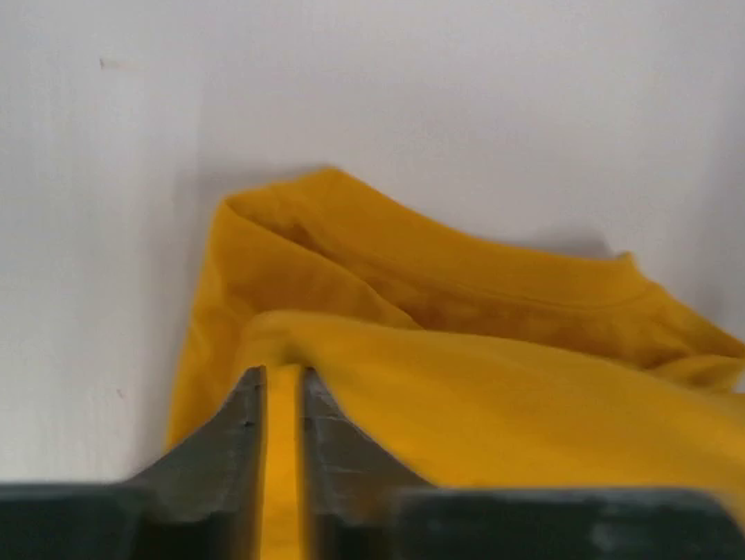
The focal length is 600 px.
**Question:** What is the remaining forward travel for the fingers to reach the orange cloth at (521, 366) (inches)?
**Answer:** About 1.1 in along the axis.

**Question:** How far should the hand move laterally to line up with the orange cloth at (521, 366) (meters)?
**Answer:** About 0.078 m right.

